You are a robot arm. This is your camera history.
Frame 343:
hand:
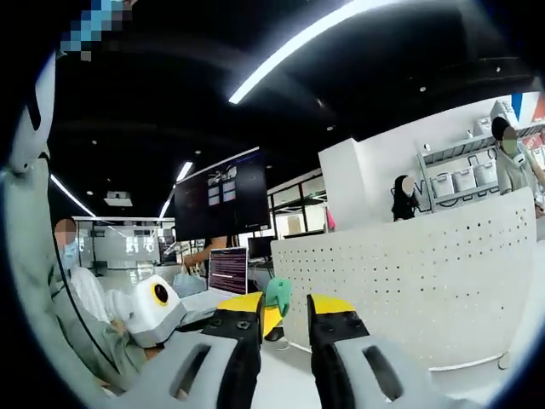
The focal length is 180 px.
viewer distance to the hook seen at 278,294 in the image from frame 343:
157 millimetres
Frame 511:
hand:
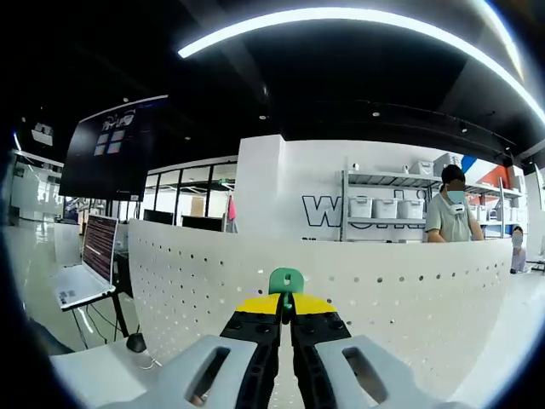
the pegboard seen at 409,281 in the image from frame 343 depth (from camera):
264 millimetres
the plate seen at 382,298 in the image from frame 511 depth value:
151 millimetres
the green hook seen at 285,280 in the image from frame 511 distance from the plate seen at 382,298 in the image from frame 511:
116 millimetres
